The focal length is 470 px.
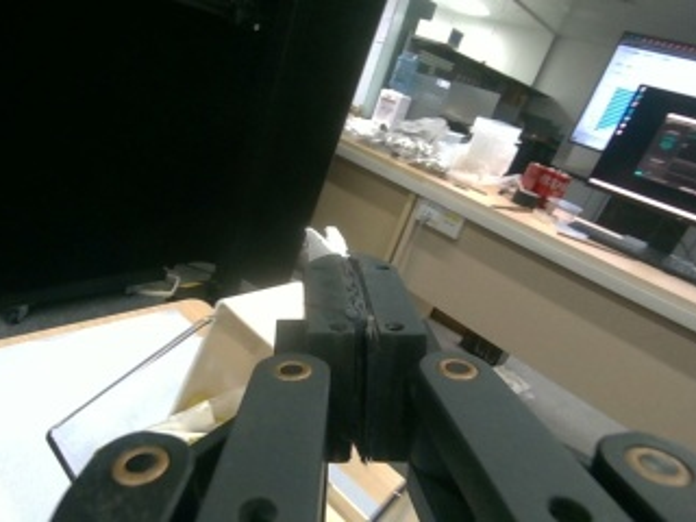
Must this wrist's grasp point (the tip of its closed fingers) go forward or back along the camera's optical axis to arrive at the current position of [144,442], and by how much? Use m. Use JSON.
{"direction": "back", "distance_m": 0.058}

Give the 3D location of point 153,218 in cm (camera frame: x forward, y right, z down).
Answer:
(151.3, -64.6, -14.1)

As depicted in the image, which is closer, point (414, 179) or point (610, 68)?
point (414, 179)

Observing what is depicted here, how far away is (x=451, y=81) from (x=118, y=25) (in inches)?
139.64

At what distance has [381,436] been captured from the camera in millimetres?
82

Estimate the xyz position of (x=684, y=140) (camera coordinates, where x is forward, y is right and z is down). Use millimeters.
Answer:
(1503, 994, -360)

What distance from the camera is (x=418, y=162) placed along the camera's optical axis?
1693 millimetres

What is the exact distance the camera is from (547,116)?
3.811 metres

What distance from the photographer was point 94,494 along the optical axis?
0.156 ft

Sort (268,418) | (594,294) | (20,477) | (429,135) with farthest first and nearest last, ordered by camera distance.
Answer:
(429,135)
(594,294)
(20,477)
(268,418)

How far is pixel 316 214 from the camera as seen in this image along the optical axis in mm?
1916

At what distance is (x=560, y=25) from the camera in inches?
143.67

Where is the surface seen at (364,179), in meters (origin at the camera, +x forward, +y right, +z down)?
(1.755, 0.056, -0.300)

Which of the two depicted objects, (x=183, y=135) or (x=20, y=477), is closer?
(x=20, y=477)

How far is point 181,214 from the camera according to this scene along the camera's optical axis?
158.4 cm

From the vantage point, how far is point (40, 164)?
116.7cm

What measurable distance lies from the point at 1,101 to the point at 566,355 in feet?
5.399

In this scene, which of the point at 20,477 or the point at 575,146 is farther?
the point at 575,146

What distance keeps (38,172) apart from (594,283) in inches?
60.58

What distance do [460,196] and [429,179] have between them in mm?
124

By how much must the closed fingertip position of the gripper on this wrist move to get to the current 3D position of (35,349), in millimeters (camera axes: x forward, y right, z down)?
(384, -347, 92)

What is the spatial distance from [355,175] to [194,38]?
72.7cm

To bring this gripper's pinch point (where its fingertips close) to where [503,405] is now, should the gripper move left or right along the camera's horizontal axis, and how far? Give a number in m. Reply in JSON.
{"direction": "right", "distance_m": 0.023}

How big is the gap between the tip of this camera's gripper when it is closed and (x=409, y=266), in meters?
1.607

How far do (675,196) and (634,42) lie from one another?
2.386 meters

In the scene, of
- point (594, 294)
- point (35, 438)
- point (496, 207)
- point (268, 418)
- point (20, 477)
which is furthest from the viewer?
point (496, 207)

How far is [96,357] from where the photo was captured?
0.518 meters
